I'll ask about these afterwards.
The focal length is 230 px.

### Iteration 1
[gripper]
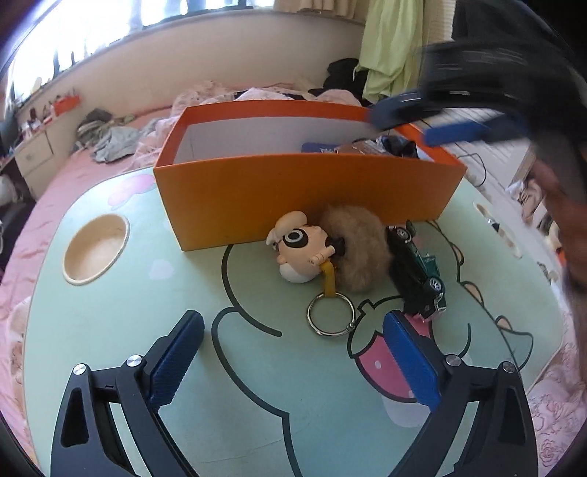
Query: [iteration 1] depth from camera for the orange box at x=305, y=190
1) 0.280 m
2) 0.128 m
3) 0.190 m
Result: 2

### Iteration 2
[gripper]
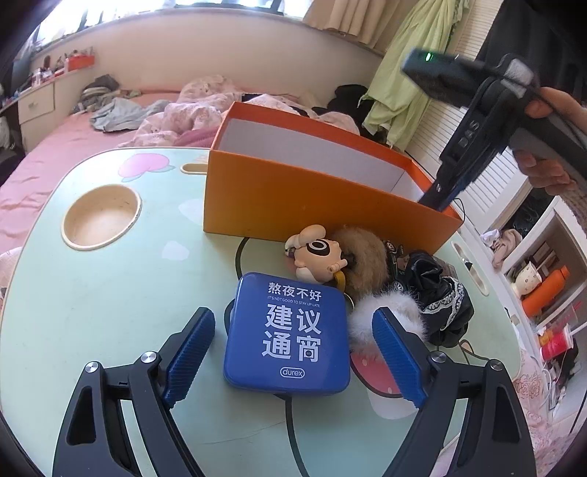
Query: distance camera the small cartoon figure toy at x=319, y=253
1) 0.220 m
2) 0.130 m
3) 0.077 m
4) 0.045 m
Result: 2
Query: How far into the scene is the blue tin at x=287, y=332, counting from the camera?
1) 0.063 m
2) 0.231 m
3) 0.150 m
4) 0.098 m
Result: 4
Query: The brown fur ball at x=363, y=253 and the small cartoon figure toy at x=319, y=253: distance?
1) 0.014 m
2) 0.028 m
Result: 2

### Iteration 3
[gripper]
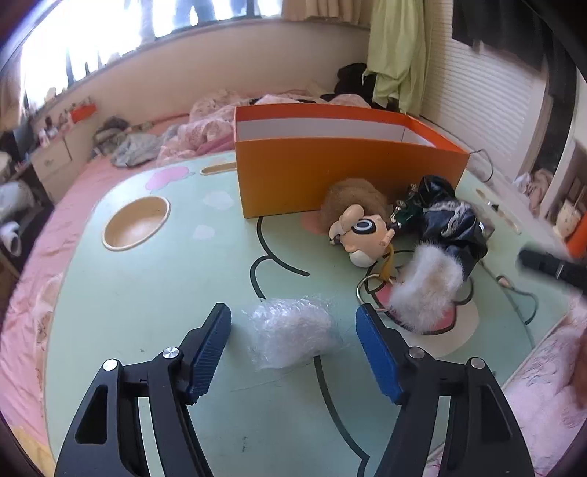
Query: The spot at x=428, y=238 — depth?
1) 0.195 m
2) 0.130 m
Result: 2
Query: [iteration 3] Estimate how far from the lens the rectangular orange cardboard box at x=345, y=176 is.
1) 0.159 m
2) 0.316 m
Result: 1
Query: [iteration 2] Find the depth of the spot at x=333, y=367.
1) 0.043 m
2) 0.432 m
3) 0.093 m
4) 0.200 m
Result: 3
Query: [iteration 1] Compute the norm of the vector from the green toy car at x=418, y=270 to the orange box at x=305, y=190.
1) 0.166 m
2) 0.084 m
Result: 2
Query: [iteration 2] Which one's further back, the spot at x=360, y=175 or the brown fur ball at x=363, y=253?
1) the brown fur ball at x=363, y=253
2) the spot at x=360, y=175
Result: 2
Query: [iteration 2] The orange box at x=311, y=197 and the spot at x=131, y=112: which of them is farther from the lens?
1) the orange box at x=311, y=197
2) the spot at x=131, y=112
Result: 2
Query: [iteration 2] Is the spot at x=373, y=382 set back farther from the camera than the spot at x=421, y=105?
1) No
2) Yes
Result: 1
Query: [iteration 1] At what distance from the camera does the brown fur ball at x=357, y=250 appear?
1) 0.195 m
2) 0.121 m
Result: 2
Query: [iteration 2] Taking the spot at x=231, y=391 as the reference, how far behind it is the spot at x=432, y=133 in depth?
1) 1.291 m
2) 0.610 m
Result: 2
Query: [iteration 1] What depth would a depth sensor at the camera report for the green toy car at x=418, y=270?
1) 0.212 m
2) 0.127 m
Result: 2
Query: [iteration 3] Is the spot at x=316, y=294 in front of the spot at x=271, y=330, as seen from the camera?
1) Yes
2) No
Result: 2
